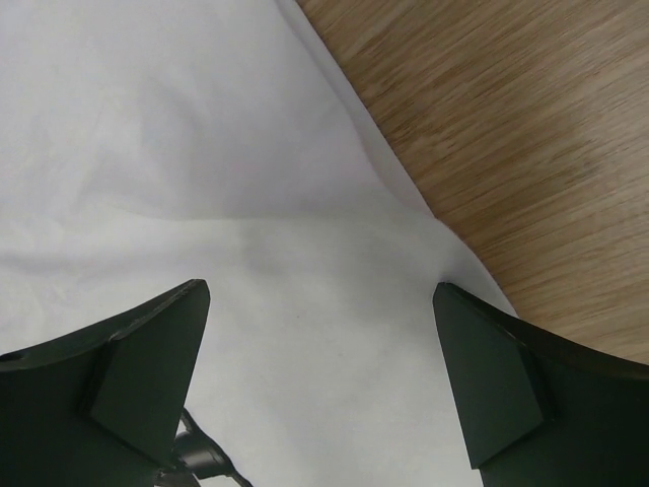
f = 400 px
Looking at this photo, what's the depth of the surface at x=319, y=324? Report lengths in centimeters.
Around 18.2 centimeters.
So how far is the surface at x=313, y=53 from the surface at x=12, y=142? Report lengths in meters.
About 0.185 meters, straight-line.
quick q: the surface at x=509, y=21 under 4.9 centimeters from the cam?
No
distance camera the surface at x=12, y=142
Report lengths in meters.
0.216 meters, roughly.
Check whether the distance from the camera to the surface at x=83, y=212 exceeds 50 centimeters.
No
